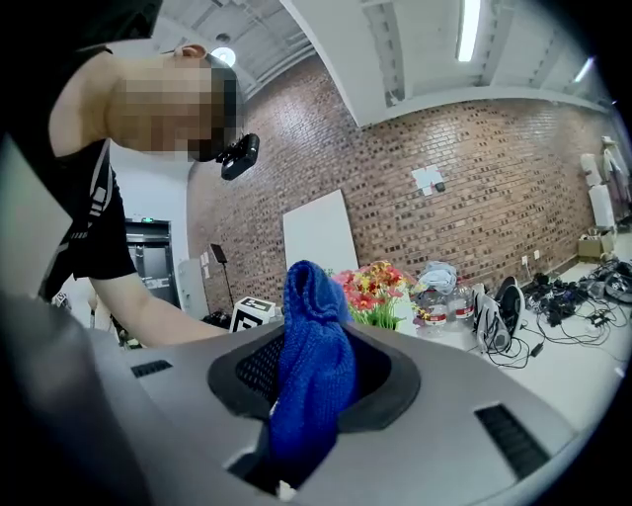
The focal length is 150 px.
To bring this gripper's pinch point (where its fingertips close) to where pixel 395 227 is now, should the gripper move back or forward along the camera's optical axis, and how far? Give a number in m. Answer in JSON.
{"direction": "forward", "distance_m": 1.348}

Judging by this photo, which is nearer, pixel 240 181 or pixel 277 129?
pixel 277 129

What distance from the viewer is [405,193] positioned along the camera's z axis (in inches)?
54.82

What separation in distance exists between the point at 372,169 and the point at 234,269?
9.257 ft

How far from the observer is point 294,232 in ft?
6.12

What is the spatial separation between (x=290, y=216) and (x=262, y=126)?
216.5 cm

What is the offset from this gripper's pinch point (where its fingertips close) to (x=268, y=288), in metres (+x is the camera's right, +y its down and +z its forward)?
(-0.769, 0.547, 2.148)

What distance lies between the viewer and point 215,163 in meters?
3.12

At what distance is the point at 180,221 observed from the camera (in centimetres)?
376.8

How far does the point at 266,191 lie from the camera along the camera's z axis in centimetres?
225.6

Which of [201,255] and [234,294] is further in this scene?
[201,255]

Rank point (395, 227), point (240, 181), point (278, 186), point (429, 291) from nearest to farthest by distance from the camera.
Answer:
1. point (429, 291)
2. point (395, 227)
3. point (278, 186)
4. point (240, 181)

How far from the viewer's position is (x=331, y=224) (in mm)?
1636

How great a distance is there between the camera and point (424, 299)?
1.20 m

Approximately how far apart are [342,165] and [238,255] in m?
2.30

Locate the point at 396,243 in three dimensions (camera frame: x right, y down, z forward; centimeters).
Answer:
(82.9, -6.8, 145.2)

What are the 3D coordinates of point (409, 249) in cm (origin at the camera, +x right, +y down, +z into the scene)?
(95.0, -0.6, 139.6)

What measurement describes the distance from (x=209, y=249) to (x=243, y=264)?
141.8 centimetres

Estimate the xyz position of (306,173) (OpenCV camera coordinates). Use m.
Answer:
(-0.145, -1.055, 1.914)

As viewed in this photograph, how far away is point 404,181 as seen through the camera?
4.554 feet

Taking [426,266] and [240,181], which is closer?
[426,266]

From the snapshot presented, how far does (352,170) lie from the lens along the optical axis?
1640 millimetres

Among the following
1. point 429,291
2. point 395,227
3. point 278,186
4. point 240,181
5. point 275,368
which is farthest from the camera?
point 240,181

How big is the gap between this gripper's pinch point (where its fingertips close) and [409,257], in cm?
160.8

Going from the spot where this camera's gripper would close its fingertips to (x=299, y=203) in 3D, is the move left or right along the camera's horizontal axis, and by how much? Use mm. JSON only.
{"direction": "left", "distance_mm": 231}

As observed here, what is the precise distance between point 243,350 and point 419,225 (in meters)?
1.70

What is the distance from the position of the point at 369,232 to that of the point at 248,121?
363.3 centimetres
